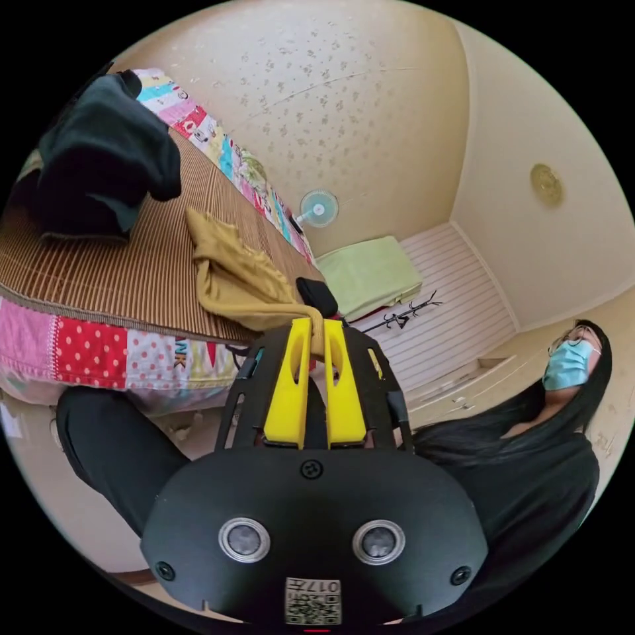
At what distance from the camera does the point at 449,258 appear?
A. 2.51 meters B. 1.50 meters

A. 2.51 meters

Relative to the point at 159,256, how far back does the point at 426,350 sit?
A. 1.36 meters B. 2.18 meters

B. 2.18 meters

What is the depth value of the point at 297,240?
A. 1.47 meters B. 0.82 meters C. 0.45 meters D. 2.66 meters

A. 1.47 meters

